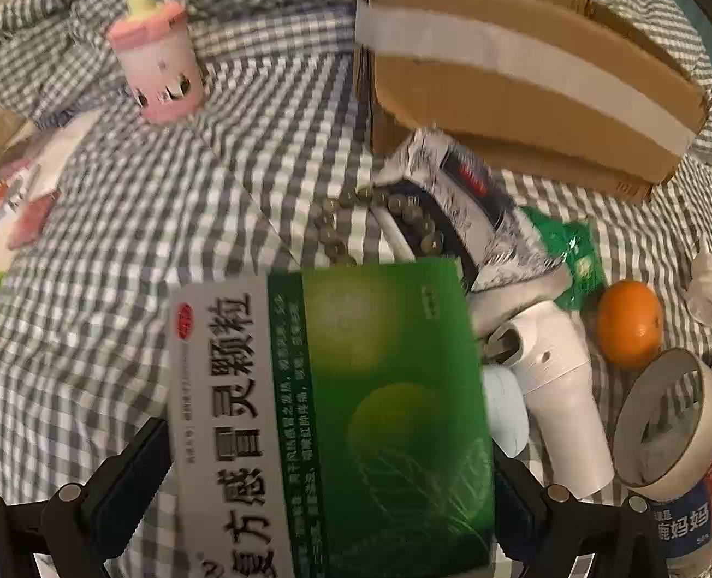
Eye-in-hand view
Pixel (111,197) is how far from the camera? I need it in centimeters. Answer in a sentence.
In camera coordinates, pixel (111,197) has a depth of 22.4 cm.
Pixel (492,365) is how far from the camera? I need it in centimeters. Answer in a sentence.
In camera coordinates, pixel (492,365) has a depth of 14.8 cm.
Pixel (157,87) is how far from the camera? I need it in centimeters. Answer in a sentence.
In camera coordinates, pixel (157,87) has a depth of 25.3 cm.
